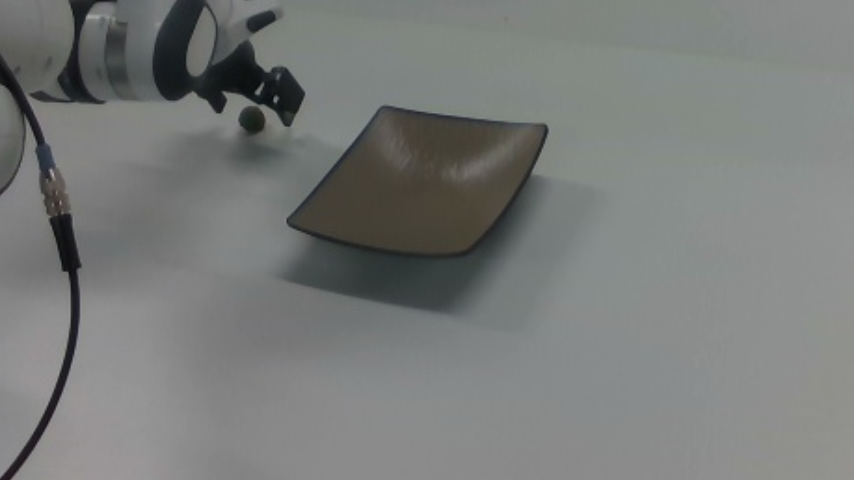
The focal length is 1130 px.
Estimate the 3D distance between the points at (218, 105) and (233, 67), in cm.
15.0
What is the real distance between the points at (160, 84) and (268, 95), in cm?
24.8
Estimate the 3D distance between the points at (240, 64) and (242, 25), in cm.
6.2
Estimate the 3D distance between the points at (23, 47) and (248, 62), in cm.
44.0
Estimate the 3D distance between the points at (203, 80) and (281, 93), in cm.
8.7
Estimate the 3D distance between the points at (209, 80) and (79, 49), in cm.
19.8
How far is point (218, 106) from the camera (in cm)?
135.8
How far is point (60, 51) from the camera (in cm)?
84.6
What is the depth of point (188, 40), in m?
1.055
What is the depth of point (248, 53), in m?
1.238
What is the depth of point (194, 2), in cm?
107.6
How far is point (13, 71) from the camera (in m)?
0.812
